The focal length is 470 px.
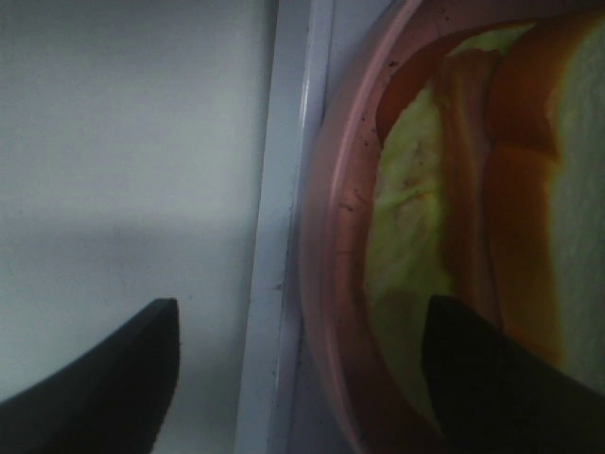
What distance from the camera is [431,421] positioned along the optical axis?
6.35 inches

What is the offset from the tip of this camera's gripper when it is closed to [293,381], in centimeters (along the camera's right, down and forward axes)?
(-0.3, 2.9, 4.6)

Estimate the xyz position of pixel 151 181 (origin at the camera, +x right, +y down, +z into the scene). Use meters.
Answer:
(-0.058, -0.011, 0.182)

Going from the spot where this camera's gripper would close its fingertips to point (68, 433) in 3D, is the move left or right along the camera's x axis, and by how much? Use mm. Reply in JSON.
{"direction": "left", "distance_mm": 32}

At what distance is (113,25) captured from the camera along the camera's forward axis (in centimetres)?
17.1

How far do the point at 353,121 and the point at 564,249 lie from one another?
7.6 cm

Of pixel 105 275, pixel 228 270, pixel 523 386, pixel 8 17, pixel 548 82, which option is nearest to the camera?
pixel 523 386

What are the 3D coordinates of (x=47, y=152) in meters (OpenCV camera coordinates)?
(-0.088, -0.019, 0.166)

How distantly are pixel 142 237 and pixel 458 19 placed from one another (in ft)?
0.459

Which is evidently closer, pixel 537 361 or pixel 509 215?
pixel 537 361

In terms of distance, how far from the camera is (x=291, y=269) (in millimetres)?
161

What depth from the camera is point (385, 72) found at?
0.146 m

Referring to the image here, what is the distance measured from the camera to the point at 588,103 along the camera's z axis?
5.33 inches

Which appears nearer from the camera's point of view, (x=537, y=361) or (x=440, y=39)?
(x=537, y=361)

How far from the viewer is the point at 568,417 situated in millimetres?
68

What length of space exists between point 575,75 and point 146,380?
13.4 cm

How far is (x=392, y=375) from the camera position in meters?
0.153

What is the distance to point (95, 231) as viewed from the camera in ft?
0.574

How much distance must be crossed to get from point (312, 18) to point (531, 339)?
12.4 cm

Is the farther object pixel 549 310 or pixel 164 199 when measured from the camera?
pixel 164 199

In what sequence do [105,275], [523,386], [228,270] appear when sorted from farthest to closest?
[228,270] > [105,275] > [523,386]

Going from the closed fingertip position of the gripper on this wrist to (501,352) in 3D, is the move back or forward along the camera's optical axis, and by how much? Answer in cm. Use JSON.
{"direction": "back", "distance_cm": 3.2}

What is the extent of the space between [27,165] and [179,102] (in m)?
0.057

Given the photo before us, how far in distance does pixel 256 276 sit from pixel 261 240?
14 mm

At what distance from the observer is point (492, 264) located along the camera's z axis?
0.500ft

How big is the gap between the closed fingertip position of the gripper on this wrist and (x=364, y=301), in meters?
0.031

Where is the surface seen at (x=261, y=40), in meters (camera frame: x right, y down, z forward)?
(-0.017, -0.070, 0.197)
